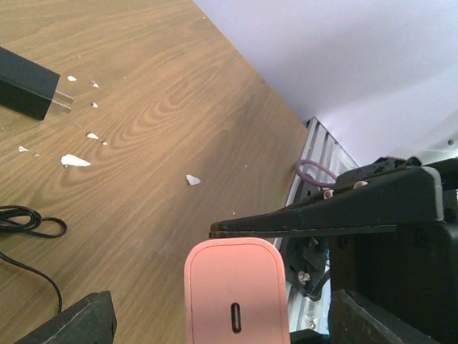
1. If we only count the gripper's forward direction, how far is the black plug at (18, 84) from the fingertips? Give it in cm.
16.6
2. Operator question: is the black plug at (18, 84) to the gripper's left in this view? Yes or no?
yes
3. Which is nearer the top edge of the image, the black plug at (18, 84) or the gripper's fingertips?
the black plug at (18, 84)
